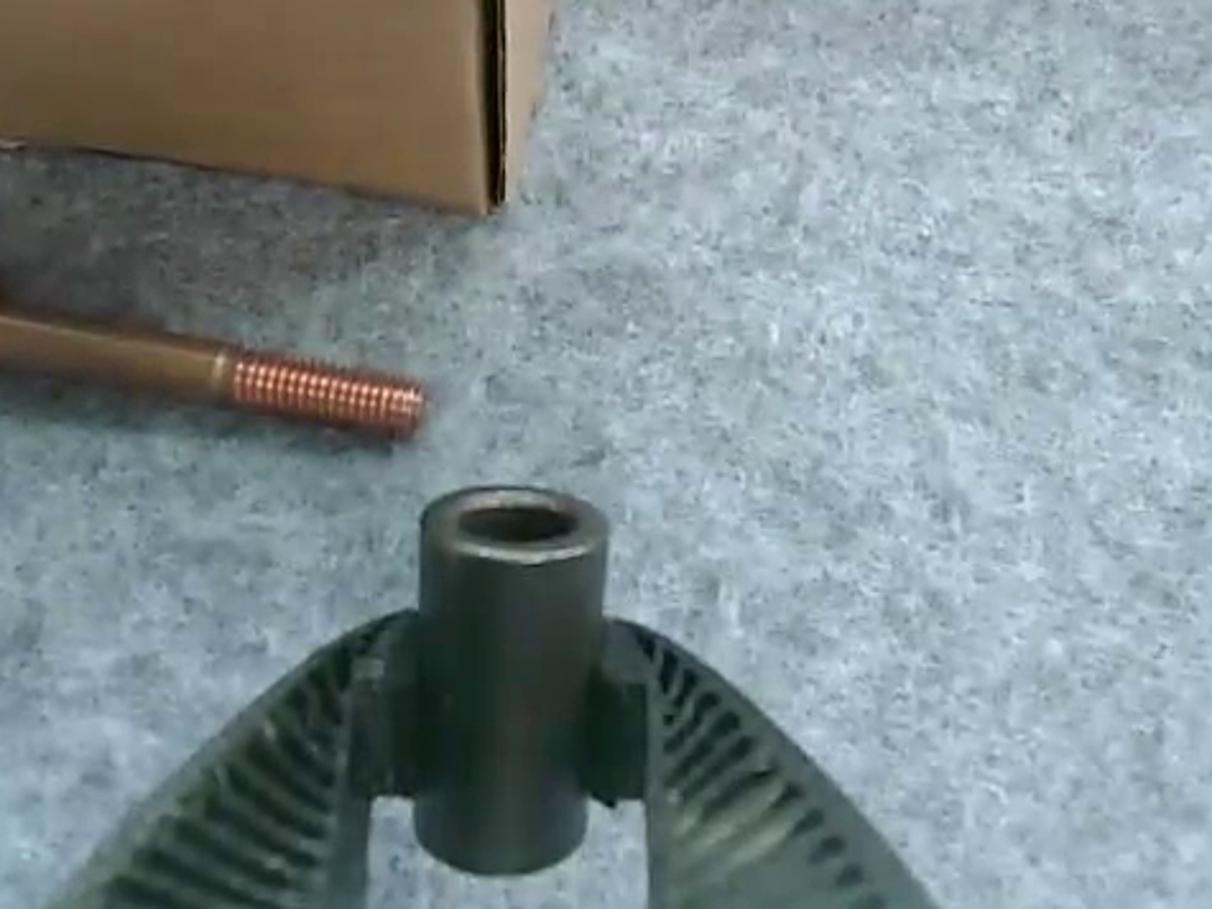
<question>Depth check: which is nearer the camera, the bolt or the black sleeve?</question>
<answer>The black sleeve, by the look of it.</answer>
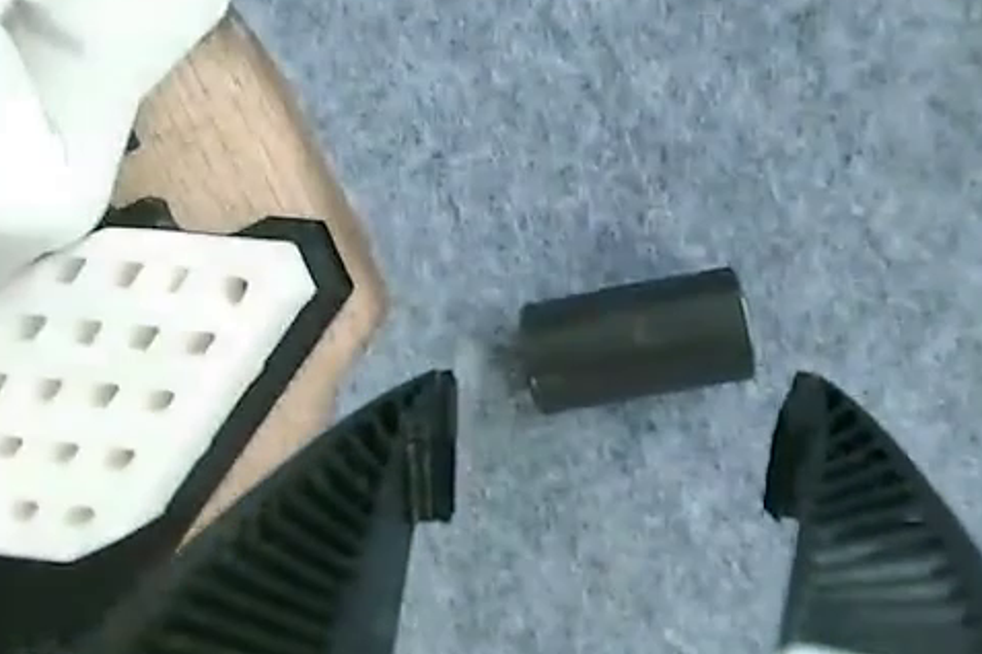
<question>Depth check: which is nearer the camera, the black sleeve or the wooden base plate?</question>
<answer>The black sleeve, by the look of it.</answer>
